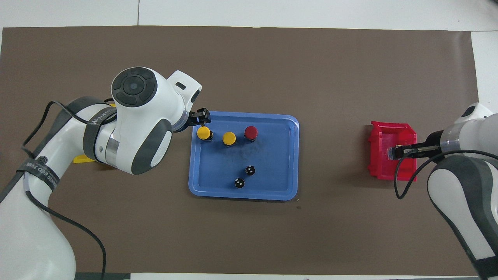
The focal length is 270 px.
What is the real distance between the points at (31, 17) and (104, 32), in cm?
27.2
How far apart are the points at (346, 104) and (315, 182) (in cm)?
27.6
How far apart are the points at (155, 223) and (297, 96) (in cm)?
60.8
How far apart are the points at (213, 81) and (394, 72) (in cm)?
60.2
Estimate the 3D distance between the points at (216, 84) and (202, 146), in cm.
20.8
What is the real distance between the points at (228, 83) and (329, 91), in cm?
33.4
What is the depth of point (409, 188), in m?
0.833
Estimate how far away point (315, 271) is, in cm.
81.3
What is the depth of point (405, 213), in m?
0.834
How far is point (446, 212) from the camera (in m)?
0.409
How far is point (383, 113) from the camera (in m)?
0.871
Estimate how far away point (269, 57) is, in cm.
88.7
